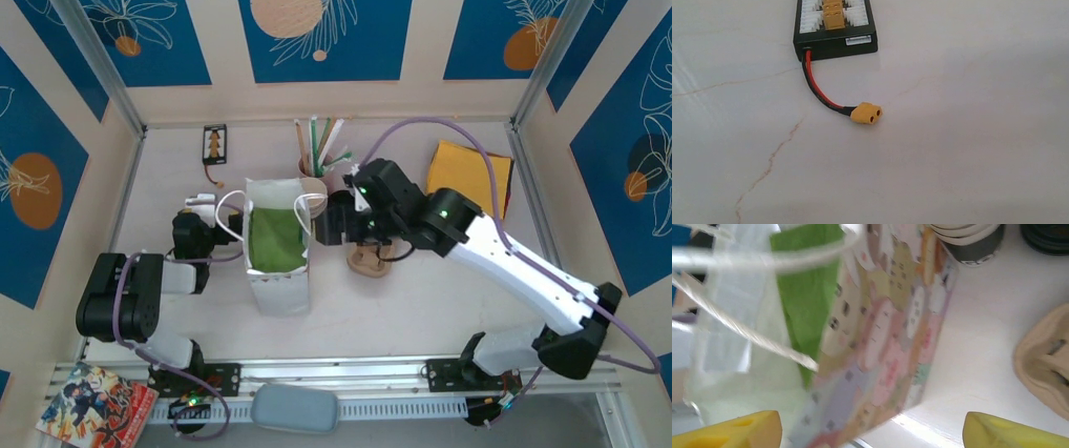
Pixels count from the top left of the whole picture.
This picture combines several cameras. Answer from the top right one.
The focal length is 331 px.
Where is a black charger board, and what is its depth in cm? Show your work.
Position in the image: (834, 11)
Opposite edges: (796, 17), (870, 7)
Apparent size = √((870 − 796)² + (17 − 7)²) = 75 px
True size ≈ 6.6 cm
Depth = focal length × true size ÷ apparent size = 331 × 6.6 ÷ 75 = 29.1 cm
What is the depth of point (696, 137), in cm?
22.1
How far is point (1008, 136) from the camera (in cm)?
20.9
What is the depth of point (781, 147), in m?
0.211
